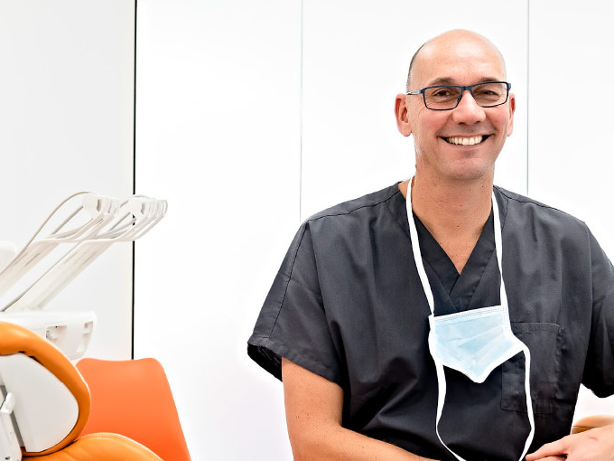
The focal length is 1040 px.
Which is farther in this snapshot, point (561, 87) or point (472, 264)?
point (561, 87)

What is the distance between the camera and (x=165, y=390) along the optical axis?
6.90 feet

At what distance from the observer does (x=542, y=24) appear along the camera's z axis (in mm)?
2322

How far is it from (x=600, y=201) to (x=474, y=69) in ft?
2.37

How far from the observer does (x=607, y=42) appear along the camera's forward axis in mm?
2245

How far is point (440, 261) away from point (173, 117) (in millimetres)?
1275

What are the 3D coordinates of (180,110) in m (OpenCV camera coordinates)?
(-0.35, -0.33, 2.83)

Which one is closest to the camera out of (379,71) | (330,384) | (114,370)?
(330,384)

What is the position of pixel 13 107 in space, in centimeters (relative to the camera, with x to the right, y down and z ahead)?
(-78, -33, 273)

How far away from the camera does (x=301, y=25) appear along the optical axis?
2.66m

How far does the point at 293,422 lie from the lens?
1.71 metres

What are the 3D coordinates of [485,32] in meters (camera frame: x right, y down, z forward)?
(0.40, -0.44, 2.40)

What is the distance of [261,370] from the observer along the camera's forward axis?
2660 millimetres

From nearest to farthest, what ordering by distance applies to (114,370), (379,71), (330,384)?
(330,384) → (114,370) → (379,71)

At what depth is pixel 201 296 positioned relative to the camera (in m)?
2.79

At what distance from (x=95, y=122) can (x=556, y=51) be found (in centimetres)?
129

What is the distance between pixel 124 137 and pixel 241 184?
1.37ft

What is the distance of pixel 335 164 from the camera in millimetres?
2594

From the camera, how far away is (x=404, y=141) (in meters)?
2.52

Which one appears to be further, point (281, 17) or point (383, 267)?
point (281, 17)

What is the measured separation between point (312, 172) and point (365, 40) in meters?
0.35

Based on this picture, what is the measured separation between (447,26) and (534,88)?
0.28m
